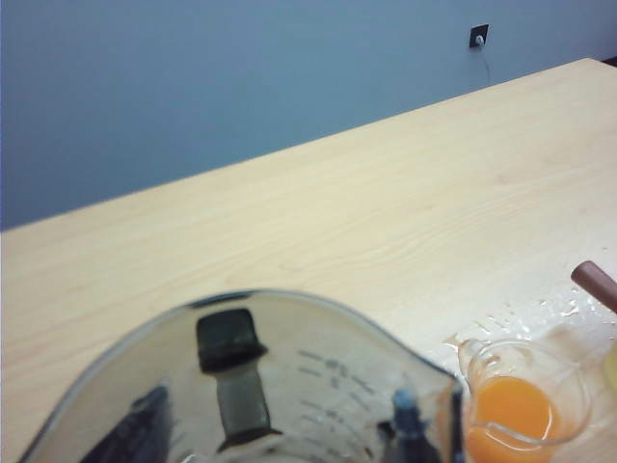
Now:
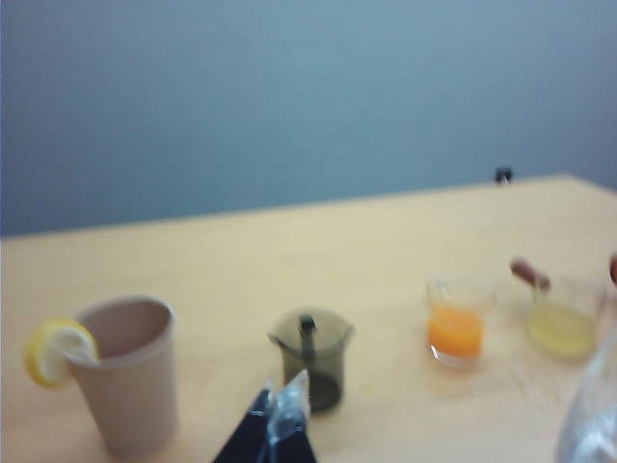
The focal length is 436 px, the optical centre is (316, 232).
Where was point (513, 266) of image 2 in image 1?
[576, 274]
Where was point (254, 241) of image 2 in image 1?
[179, 241]
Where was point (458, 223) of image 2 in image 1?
[463, 162]
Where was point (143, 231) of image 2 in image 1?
[14, 242]
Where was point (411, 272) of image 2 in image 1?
[414, 276]
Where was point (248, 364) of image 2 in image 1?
out of view
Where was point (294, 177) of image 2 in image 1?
[233, 76]
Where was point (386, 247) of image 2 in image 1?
[371, 227]
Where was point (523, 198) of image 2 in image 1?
[540, 102]
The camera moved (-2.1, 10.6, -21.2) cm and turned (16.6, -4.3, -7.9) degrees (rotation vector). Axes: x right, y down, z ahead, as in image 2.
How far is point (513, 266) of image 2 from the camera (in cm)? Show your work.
In image 1: (576, 274)
Lens distortion: small
With the camera's turn undone = (576, 274) rotated by (-16.6, 4.3, 7.9) degrees = (630, 459)
Shift in y = 459 - 266 = 193 px
Pixels from centre = 459 - 232 = 227 px
Depth = (focal length * move down - pixels from centre * move ahead) / shift = (436 * 10.6 - 227 * (-21.2)) / 193 = (4621.6 - (-4812.4)) / 193 = 9434 / 193 = 48.9 cm
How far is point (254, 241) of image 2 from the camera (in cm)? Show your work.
In image 1: (179, 241)
Lens distortion: small
With the camera's turn undone = (179, 241) rotated by (-16.6, 4.3, 7.9) degrees = (200, 352)
Shift in y = 352 - 241 = 111 px
Pixels from centre = 352 - 232 = 120 px
Depth = (focal length * move down - pixels from centre * move ahead) / shift = (436 * 10.6 - 120 * (-21.2)) / 111 = (4621.6 - (-2544)) / 111 = 7165.6 / 111 = 64.6 cm
